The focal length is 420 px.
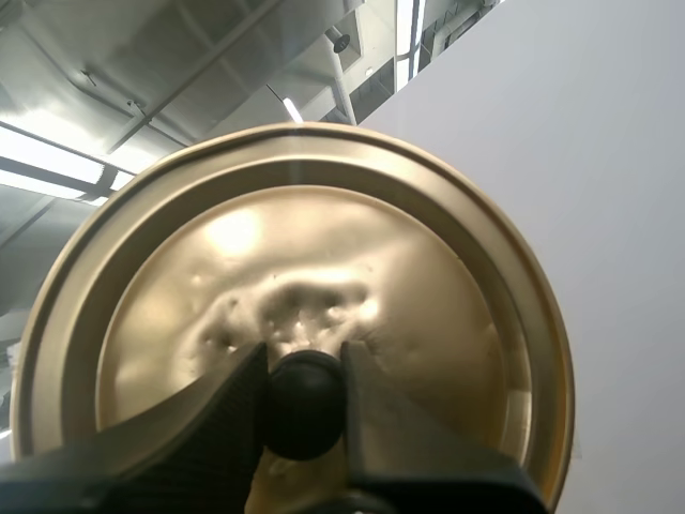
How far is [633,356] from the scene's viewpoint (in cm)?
33.6

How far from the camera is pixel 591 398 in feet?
1.115

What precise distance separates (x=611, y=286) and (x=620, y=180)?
0.293 ft

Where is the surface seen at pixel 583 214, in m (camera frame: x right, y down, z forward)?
(0.200, -0.034, 0.352)

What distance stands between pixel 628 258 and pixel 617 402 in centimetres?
11.8

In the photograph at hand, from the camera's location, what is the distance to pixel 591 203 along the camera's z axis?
1.151ft

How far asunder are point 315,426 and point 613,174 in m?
0.351

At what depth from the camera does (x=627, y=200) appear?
1.114 feet

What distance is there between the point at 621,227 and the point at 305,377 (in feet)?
1.091

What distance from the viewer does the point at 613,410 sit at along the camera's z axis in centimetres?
33.6

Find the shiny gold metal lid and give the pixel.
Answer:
(322, 237)

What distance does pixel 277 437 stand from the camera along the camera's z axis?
0.113 meters

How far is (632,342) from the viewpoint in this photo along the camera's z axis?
336mm

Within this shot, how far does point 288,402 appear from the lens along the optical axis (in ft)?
0.367

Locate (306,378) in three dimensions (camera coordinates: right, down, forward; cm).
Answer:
(-1.2, 3.4, 11.2)
